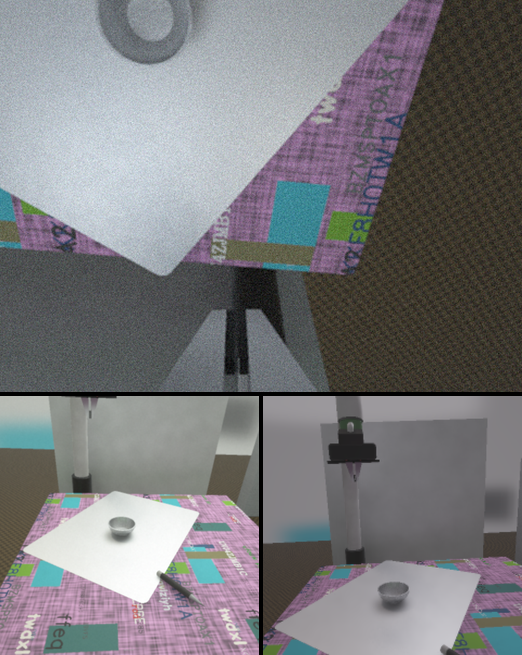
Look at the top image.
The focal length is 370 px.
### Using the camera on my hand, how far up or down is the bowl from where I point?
Up by 6.5 centimetres

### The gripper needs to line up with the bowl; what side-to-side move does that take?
Left by 8.4 centimetres

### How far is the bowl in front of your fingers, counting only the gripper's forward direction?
30.2 centimetres

